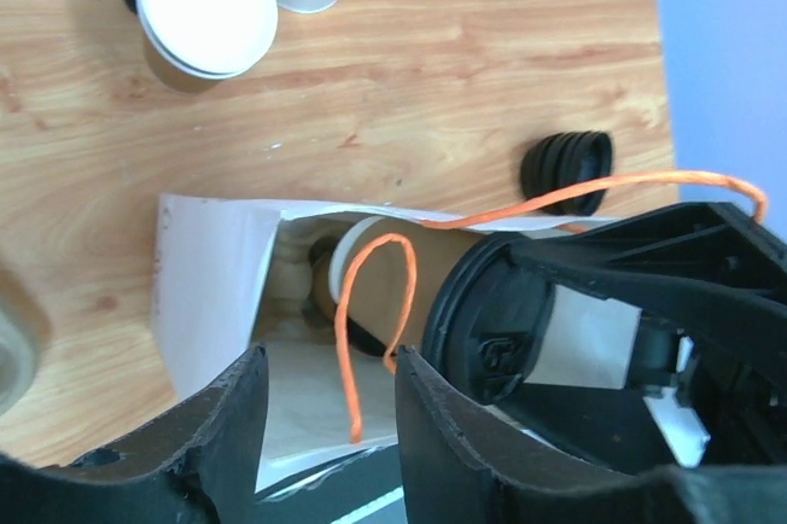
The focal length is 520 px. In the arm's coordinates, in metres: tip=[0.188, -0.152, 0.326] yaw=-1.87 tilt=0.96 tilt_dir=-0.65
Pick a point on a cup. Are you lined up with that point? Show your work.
Cup: at (211, 35)
Spot straight below the gripper: (163, 308)
Offset right in the image ≈ 0.011 m
Offset up in the image ≈ 0.181 m
Image right, in the arm's axes = (cos(yaw), sin(yaw)) = (cos(-1.87), sin(-1.87)) = (-0.295, -0.956)
Image up, in the arm's axes = (-sin(yaw), cos(yaw)) = (0.956, -0.295)
Move = offset right · image right + offset up · image up = 0.011 · (-0.295, -0.956) + 0.181 · (0.956, -0.295) = (0.170, -0.064) m
Goal = tip + move = (0.188, -0.152) + (0.170, -0.064) = (0.358, -0.216) m
Length of the move = √(0.170² + (-0.064)²) = 0.182 m
Lined up (within 0.02 m)? 0.182 ≥ 0.02, so no
